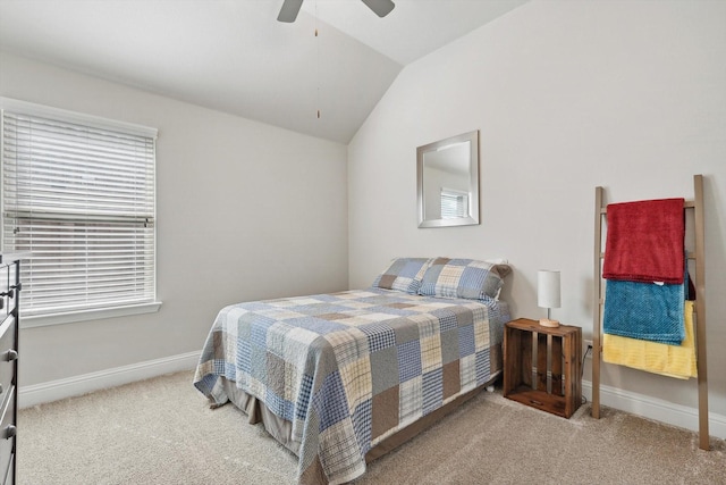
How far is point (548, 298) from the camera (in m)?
2.322
